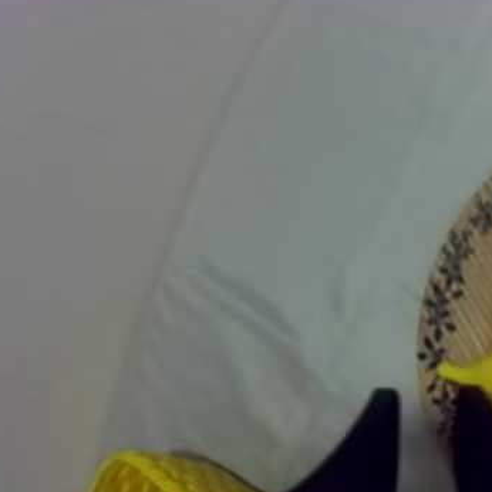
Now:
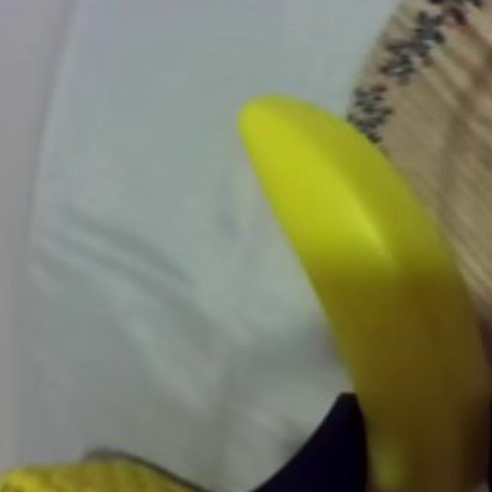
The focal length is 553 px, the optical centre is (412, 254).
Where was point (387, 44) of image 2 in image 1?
[478, 203]
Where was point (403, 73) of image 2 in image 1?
[485, 225]
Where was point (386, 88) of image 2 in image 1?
[472, 234]
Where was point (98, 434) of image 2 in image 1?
[184, 439]
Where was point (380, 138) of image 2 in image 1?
[460, 268]
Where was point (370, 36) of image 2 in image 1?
[468, 194]
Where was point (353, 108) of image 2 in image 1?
[447, 243]
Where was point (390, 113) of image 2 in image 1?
[471, 251]
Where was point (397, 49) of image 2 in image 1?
[484, 207]
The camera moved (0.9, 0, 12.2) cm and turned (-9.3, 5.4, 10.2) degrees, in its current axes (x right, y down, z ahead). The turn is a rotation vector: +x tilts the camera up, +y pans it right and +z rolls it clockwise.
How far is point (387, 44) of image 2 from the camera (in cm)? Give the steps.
Match in image 1: (478, 203)
Lens distortion: too large to triangulate
Estimated depth ~ 26.8 cm
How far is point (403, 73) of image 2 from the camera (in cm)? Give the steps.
Match in image 1: (485, 225)
Lens distortion: too large to triangulate
Estimated depth ~ 26.8 cm
